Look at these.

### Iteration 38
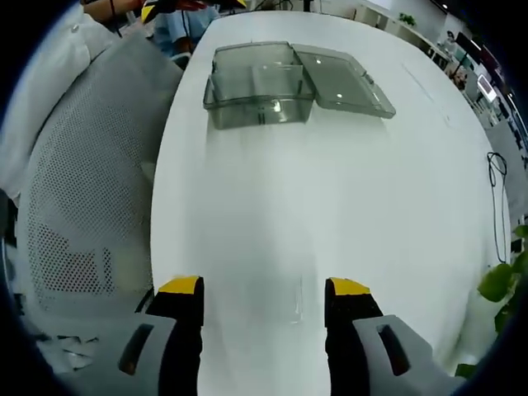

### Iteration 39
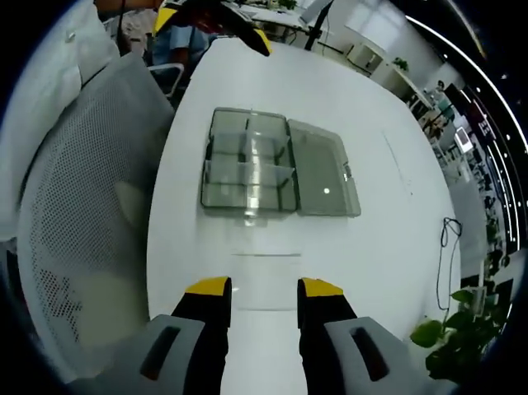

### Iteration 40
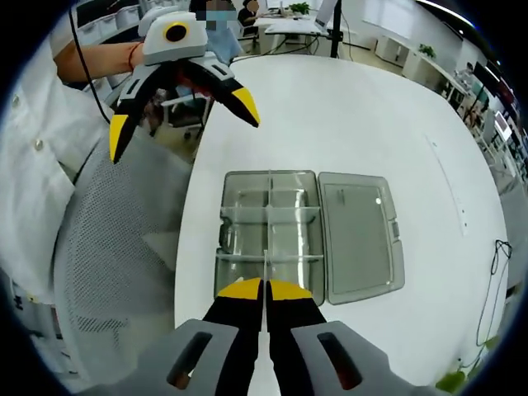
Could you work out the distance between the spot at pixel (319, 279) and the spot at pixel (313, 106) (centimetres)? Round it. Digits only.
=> 35
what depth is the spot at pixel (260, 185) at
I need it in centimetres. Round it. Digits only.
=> 24
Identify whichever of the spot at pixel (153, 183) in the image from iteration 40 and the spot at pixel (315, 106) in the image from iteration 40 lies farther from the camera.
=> spot at pixel (315, 106) in the image from iteration 40
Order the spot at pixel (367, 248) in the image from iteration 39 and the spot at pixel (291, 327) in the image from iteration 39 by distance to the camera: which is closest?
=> spot at pixel (291, 327) in the image from iteration 39
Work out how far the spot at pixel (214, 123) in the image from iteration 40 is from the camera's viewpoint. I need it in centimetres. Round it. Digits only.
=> 34
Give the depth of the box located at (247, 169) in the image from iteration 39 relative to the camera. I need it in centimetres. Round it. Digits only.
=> 27
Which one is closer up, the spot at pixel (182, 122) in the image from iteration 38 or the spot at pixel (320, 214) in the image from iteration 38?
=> spot at pixel (320, 214) in the image from iteration 38
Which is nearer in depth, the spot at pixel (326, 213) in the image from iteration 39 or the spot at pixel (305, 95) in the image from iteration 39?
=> spot at pixel (326, 213) in the image from iteration 39
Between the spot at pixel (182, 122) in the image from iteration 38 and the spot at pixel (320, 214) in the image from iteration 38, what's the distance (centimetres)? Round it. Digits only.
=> 21
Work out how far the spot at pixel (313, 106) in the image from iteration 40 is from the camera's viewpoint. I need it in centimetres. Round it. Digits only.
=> 34
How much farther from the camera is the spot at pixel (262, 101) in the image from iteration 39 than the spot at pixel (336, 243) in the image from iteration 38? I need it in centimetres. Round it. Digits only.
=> 19
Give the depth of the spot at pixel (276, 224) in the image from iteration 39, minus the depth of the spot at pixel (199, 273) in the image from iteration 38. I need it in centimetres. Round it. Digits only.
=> 10
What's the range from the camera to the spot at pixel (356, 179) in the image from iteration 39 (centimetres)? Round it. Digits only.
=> 32
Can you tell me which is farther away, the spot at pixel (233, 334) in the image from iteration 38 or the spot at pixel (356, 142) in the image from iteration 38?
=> spot at pixel (356, 142) in the image from iteration 38
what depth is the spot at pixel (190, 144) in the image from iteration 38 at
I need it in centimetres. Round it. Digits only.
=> 19
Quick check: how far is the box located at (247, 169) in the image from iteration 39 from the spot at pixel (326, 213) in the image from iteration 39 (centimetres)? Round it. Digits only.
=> 14
